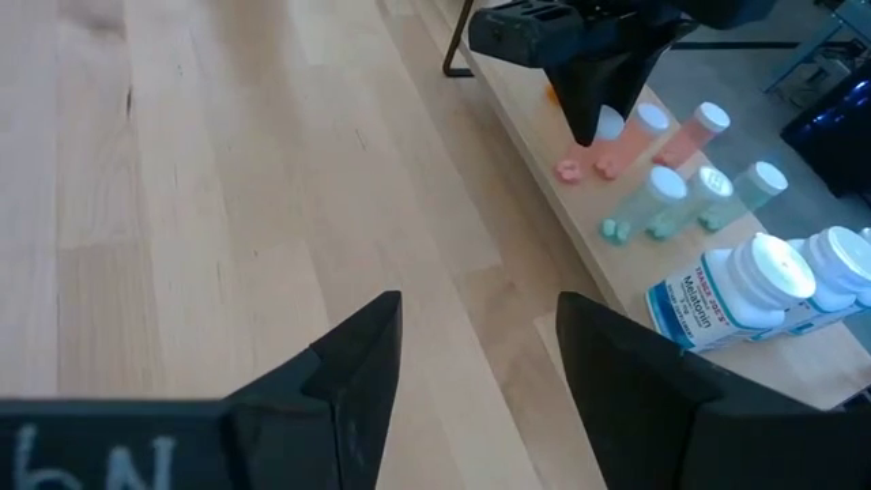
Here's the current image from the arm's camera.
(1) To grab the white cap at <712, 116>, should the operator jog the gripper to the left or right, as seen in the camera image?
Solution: right
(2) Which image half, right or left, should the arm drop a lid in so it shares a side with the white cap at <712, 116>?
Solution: right
